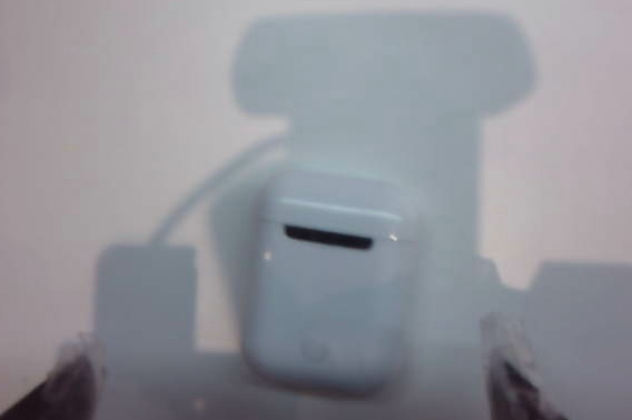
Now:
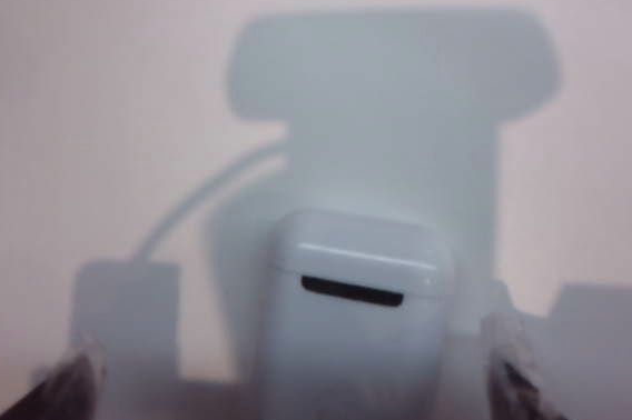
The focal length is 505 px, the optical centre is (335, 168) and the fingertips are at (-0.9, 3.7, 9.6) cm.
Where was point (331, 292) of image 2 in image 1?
[310, 239]
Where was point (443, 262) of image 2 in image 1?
[408, 213]
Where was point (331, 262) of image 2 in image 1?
[309, 213]
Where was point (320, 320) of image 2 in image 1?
[301, 264]
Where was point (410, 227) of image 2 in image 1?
[379, 183]
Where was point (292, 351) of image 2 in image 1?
[277, 292]
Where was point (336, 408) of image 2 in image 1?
[317, 339]
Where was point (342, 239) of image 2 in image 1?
[319, 193]
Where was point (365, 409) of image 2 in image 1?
[342, 340]
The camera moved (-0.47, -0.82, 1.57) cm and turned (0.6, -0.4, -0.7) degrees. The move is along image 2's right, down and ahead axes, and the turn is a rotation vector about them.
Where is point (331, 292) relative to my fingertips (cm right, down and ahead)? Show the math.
Same point in image 1: (310, 239)
Lens distortion: small
Corrected for the turn = (310, 239) rotated by (-0.6, 0.4, 0.7) degrees = (313, 244)
Disparity in y = 244 - 292 = -48 px
Pixels from centre = 244 - 168 = 76 px
Depth = (focal length * move down - pixels from centre * move ahead) / disparity = (505 * (-0.82) - 76 * 1.57) / (-48) = (-414.1 - 119.32) / (-48) = -533.42 / (-48) = 11.1 cm
Right of the camera = (x - centre x) * depth / focal length = (331 - 335) * 11.1 / 505 = -0.1 cm
Down from the camera = (y - centre y) * depth / focal length = (292 - 168) * 11.1 / 505 = 2.7 cm
From the fingertips = (right, down, depth) - fingertips = (-0.1, 2.7, 11.1) - (-0.9, 3.7, 9.6) = (0.8, -1.0, 1.5) cm
Would closing now pinch that exact spot? no
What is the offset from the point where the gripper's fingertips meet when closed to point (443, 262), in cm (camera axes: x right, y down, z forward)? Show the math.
Same point in image 1: (408, 213)
Lens distortion: small
Corrected for the turn = (408, 213) rotated by (-0.6, 0.4, 0.7) degrees = (411, 219)
Disparity in y = 219 - 262 = -43 px
Pixels from centre = 219 - 168 = 51 px
Depth = (focal length * move down - pixels from centre * move ahead) / disparity = (505 * (-0.82) - 51 * 1.57) / (-43) = (-414.1 - 80.07) / (-43) = -494.17 / (-43) = 11.5 cm
Right of the camera = (x - centre x) * depth / focal length = (443 - 335) * 11.5 / 505 = 2.5 cm
Down from the camera = (y - centre y) * depth / focal length = (262 - 168) * 11.5 / 505 = 2.1 cm
From the fingertips = (right, down, depth) - fingertips = (2.5, 2.1, 11.5) - (-0.9, 3.7, 9.6) = (3.4, -1.6, 1.9) cm
Would closing now pinch that exact spot? no
